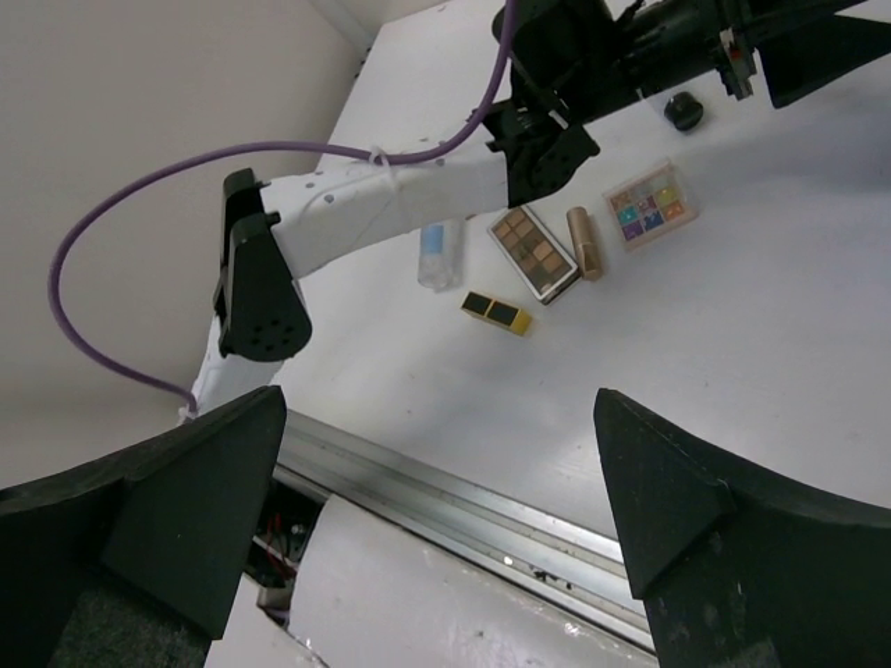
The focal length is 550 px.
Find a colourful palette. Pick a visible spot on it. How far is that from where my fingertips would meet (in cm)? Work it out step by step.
Where the fingertips would meet: pixel (436, 400), depth ≈ 14.9 cm
Colourful palette: pixel (650, 205), depth ≈ 51.5 cm
Forward = object depth - fingertip depth = 51.5 - 14.9 = 36.6 cm
Right of the fingertips ≈ 18.9 cm
Down from the fingertips ≈ -13.7 cm
Distance = sqrt(forward^2 + right^2 + down^2) = sqrt(36.6^2 + 18.9^2 + (-13.7)^2) = 43.4 cm
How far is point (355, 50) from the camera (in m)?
1.04
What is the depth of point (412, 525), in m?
0.55
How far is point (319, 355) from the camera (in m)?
0.73
